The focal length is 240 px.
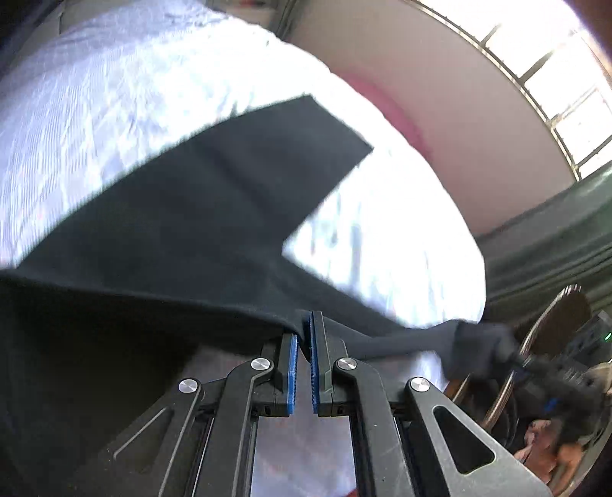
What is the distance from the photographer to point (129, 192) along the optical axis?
215 millimetres

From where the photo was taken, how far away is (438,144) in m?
1.027

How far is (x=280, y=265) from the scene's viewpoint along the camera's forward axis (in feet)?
0.838

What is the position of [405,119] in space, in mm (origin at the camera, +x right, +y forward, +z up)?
(572, 1058, 782)

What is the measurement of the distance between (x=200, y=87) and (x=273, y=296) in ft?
1.266

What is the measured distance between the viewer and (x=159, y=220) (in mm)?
221

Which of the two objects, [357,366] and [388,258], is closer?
[357,366]

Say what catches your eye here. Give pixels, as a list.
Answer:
- round wooden chair [555, 325]
- window [555, 77]
- white bed sheet [115, 96]

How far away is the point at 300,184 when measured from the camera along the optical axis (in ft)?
0.994

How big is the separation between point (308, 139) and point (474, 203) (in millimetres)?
1193

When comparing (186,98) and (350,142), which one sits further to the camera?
(350,142)

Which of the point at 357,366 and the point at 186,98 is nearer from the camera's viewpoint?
the point at 357,366

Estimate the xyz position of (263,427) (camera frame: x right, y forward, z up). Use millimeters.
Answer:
(-40, 190, -168)

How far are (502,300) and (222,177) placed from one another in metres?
1.506

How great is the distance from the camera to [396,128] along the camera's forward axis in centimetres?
102.7

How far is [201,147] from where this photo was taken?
0.269 m

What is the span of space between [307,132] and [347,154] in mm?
76

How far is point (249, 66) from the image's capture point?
383mm
